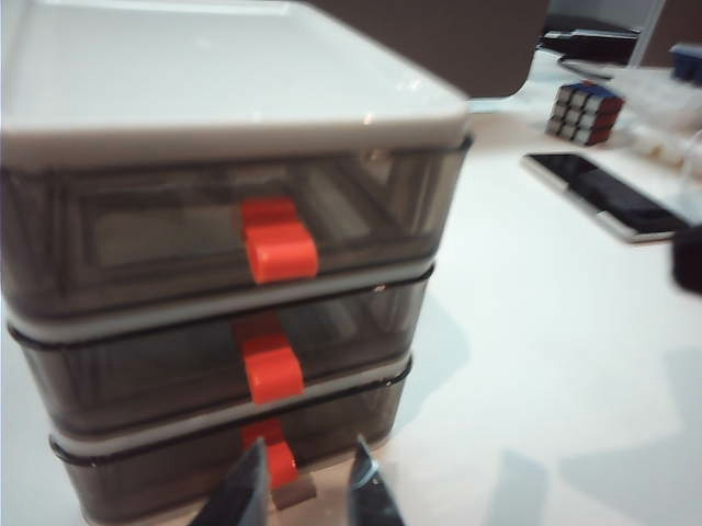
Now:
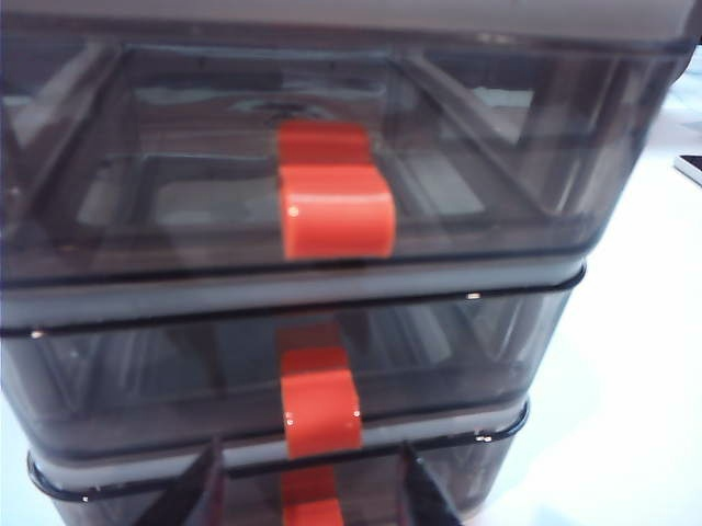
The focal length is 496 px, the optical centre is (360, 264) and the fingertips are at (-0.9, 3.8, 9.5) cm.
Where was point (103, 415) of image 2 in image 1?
[113, 401]
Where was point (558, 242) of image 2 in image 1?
[417, 251]
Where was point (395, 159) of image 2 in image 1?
[309, 196]
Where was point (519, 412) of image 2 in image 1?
[406, 363]
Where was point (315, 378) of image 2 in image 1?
[267, 355]
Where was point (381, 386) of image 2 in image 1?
[313, 356]
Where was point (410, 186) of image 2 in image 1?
[322, 217]
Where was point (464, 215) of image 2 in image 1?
[359, 237]
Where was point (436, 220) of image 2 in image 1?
[342, 243]
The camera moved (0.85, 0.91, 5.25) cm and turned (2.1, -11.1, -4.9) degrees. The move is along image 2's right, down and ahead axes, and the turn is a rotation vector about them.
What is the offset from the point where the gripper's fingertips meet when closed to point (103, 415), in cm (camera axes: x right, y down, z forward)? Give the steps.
Match in image 1: (113, 401)
Lens distortion: small
With the camera's turn undone = (113, 401) rotated by (-2.1, 11.1, 4.9) degrees = (211, 393)
Parallax in x = 211 - 103 = 108 px
Pixels from centre = 211 - 360 = -149 px
Depth = (focal length * move right - pixels from centre * move ahead) / parallax = (496 * 0.85 - (-149) * 5.25) / 108 = (421.6 - (-782.25)) / 108 = 1203.85 / 108 = 11.1 cm
Right of the camera = (x - centre x) * depth / focal length = (103 - 360) * 11.1 / 496 = -5.8 cm
Down from the camera = (y - centre y) * depth / focal length = (415 - 264) * 11.1 / 496 = 3.4 cm
Offset = (right, down, depth) - fingertips = (-5.8, 3.4, 11.1) - (-0.9, 3.8, 9.5) = (-4.9, -0.4, 1.6) cm
Is that point where the fingertips would close? no
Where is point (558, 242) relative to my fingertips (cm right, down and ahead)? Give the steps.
Match in image 1: (417, 251)
Lens distortion: small
With the camera's turn undone = (417, 251) rotated by (-2.1, 11.1, 4.9) degrees = (518, 278)
Parallax in x = 518 - 558 = -40 px
Pixels from centre = 518 - 360 = 158 px
Depth = (focal length * move right - pixels from centre * move ahead) / parallax = (496 * 0.85 - 158 * 5.25) / (-40) = (421.6 - 829.5) / (-40) = -407.9 / (-40) = 10.2 cm
Right of the camera = (x - centre x) * depth / focal length = (558 - 360) * 10.2 / 496 = 4.1 cm
Down from the camera = (y - centre y) * depth / focal length = (242 - 264) * 10.2 / 496 = -0.5 cm
Offset = (right, down, depth) - fingertips = (4.1, -0.5, 10.2) - (-0.9, 3.8, 9.5) = (5.0, -4.3, 0.7) cm
Is that point where the fingertips would close? no
